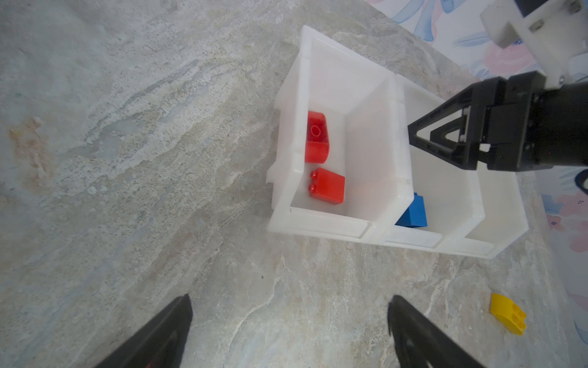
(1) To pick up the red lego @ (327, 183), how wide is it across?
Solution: 42 millimeters
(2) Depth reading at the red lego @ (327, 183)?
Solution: 244 millimeters
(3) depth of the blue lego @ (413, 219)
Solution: 263 millimeters
